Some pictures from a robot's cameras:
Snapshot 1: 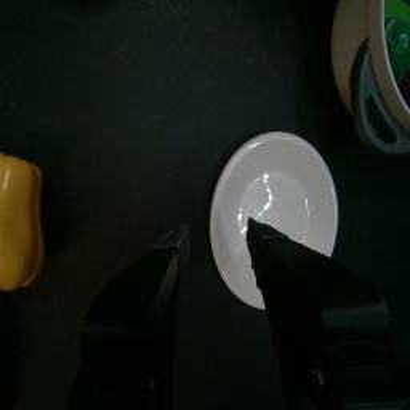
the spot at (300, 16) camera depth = 18.4 cm
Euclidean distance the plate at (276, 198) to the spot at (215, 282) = 6.4 cm
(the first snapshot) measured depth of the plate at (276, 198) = 18.4 cm
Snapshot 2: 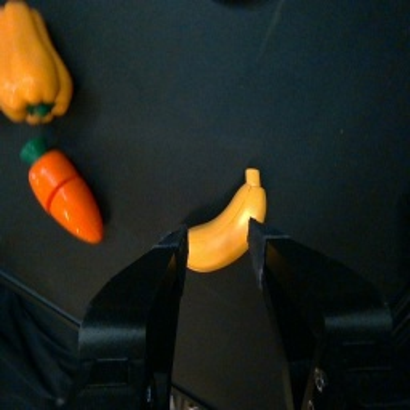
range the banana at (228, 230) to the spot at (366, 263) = 12.1 cm
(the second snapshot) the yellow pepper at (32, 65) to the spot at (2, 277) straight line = 17.4 cm
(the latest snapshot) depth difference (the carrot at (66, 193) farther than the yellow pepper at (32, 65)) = 2.8 cm
